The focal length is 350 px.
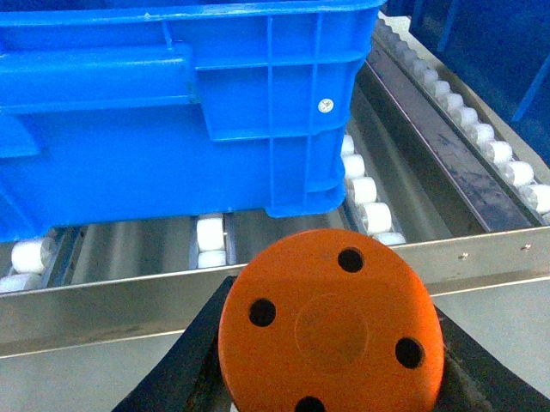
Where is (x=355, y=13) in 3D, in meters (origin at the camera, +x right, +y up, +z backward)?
(0.040, 0.107, -0.182)

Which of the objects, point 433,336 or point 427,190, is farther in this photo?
point 427,190

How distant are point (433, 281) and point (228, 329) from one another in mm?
268

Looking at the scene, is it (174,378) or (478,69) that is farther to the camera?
(478,69)

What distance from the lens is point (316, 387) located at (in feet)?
0.207

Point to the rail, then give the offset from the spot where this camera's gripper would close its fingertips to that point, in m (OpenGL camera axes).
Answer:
(481, 257), offset (0.157, -0.014, -0.182)

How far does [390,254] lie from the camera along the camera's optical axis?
72 mm

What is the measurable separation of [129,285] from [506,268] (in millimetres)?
310

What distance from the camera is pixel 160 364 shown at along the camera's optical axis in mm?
63

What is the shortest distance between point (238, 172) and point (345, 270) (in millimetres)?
194

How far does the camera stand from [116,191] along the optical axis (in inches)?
10.04

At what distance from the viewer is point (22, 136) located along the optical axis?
0.675ft

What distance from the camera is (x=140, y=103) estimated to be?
18.5cm

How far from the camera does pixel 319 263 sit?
7.2 centimetres

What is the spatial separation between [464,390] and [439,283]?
9.95 inches

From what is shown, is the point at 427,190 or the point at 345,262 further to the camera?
the point at 427,190

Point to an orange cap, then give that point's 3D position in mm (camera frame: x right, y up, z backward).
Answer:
(331, 330), at (10, -23, -66)

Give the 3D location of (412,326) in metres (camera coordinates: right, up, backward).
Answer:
(0.027, -0.024, -0.071)

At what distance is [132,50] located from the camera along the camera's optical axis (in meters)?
0.175
